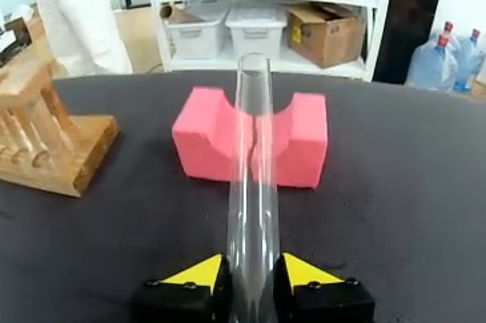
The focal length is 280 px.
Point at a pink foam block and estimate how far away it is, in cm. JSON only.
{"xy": [203, 130], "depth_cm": 14.9}
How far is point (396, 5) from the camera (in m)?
1.241
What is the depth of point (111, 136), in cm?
19.1
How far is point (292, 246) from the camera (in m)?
0.142
